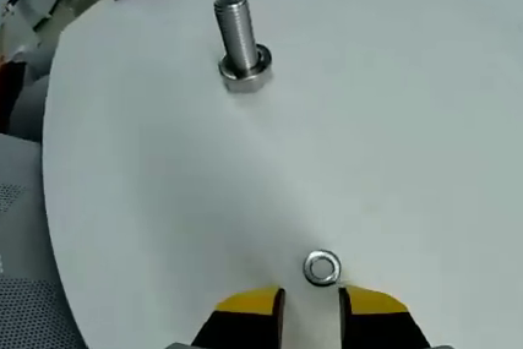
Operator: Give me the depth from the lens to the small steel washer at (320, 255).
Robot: I'd say 12.9 cm.
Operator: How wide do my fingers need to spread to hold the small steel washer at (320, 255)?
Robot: Maybe 2.0 cm.
